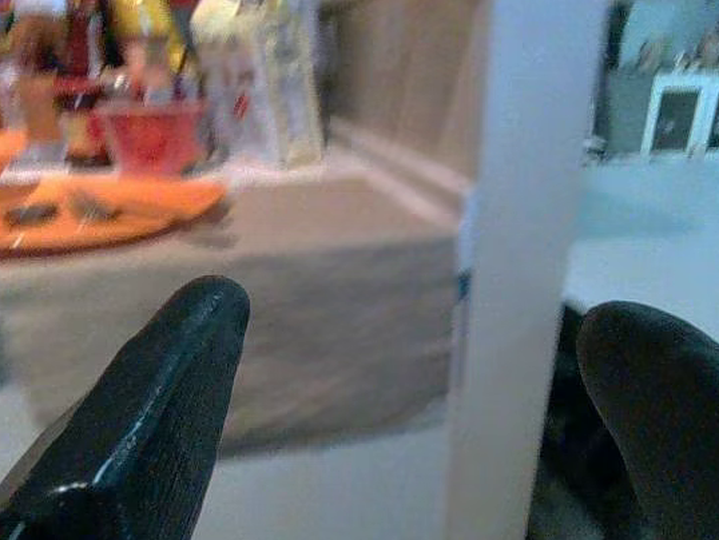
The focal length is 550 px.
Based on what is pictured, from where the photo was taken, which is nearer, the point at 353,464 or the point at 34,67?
the point at 353,464

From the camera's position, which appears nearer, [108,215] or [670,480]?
[670,480]

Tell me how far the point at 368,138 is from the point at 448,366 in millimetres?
333

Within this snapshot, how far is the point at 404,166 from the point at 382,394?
0.227 m

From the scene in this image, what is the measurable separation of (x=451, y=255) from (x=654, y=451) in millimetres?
349

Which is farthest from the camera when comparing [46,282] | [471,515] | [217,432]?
[471,515]

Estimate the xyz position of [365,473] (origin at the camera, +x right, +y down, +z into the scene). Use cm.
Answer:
(0.6, 19.1, 50.9)

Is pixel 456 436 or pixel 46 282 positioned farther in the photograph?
pixel 456 436

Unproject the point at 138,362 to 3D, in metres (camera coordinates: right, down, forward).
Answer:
(-0.029, 0.012, 0.072)

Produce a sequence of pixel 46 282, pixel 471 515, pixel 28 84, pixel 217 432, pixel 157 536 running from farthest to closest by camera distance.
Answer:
pixel 28 84
pixel 471 515
pixel 46 282
pixel 217 432
pixel 157 536

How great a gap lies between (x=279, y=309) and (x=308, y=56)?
403 mm

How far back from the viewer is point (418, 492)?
0.537 metres

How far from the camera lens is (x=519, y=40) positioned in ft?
1.236

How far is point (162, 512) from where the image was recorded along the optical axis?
67mm

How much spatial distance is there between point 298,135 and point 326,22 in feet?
0.721

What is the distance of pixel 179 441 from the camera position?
0.071 m

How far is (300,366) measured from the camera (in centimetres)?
43.3

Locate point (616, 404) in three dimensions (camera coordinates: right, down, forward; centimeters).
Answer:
(4.3, 2.2, 8.9)

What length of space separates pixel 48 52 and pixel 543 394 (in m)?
0.700

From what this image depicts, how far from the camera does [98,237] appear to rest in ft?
1.361

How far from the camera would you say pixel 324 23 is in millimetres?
809

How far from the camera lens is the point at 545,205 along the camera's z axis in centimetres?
43.1

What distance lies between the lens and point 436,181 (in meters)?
0.467
